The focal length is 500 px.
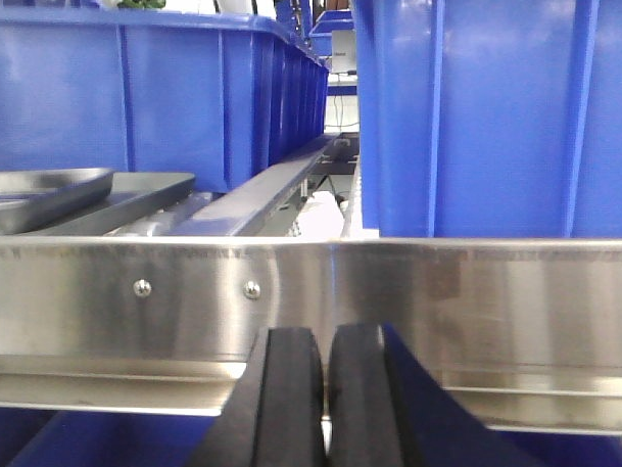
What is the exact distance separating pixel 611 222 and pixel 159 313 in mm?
231

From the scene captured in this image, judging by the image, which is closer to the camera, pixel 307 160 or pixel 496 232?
pixel 496 232

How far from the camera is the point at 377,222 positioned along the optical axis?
0.282 m

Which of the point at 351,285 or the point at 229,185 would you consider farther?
the point at 229,185

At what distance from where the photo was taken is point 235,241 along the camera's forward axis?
0.833ft

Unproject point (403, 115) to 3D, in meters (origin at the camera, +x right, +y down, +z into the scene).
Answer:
(0.047, -0.059, 0.254)

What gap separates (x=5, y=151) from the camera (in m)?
0.533

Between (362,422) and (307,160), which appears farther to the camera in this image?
(307,160)

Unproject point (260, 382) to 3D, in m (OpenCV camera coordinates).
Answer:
(-0.009, 0.027, 0.092)

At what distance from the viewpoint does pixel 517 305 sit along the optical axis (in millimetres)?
242

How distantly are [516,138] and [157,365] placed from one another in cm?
21.7

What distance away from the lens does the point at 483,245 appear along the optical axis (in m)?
0.238

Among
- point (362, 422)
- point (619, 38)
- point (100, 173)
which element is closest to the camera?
point (362, 422)

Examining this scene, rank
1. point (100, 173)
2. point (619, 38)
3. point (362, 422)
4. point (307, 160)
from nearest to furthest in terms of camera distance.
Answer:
point (362, 422)
point (619, 38)
point (100, 173)
point (307, 160)

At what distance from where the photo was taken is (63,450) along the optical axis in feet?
2.571

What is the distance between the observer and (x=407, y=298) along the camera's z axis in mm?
245

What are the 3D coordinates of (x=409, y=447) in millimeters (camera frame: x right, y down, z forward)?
(14, 30, 72)

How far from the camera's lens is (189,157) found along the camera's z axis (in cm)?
51.5

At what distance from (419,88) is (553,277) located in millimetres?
111

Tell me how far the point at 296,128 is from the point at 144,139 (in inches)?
9.60

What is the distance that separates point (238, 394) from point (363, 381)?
0.072 ft

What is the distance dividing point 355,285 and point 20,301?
0.171 metres

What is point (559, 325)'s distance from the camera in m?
0.240
